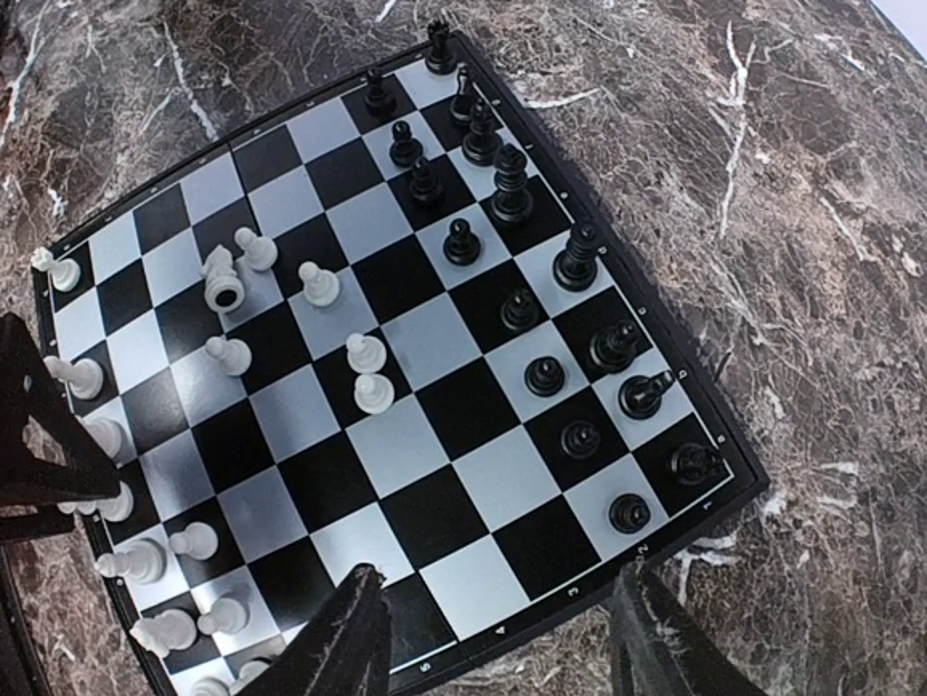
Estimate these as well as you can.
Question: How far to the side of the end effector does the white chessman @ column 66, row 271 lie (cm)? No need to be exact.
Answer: Close to 23 cm to the left.

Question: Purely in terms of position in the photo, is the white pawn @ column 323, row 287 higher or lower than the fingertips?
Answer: The white pawn @ column 323, row 287 is higher in the photo.

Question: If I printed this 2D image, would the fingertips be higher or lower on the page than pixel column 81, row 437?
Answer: The fingertips are lower in the 2D image.

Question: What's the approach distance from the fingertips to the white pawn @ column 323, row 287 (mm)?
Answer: Around 142 mm to go.

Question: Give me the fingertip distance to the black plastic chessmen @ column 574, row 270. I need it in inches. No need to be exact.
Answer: The black plastic chessmen @ column 574, row 270 is 6 in away.

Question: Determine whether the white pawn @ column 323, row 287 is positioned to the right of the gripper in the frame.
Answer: Nope.

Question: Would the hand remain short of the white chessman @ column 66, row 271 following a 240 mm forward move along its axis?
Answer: Nope.

